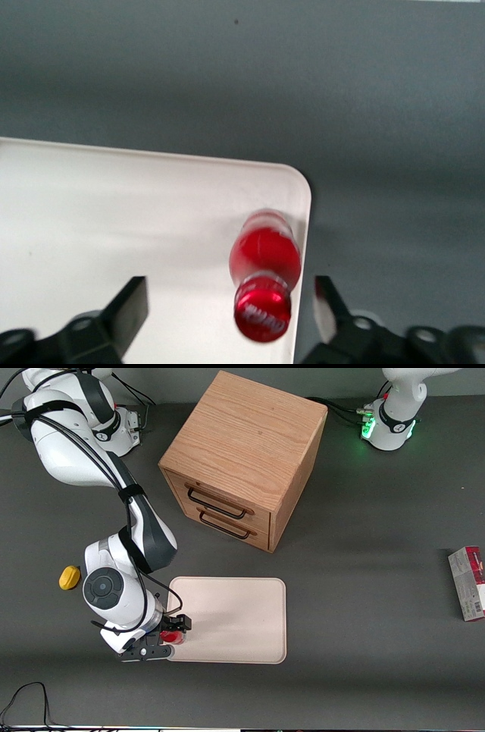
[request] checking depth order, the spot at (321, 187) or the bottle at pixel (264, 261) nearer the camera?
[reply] The bottle at pixel (264, 261)
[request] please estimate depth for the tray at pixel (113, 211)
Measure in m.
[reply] 0.328m
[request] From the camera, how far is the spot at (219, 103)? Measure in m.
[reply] 0.317m
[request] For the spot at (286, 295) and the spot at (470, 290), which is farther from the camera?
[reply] The spot at (470, 290)
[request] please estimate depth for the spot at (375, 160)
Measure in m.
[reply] 0.310m
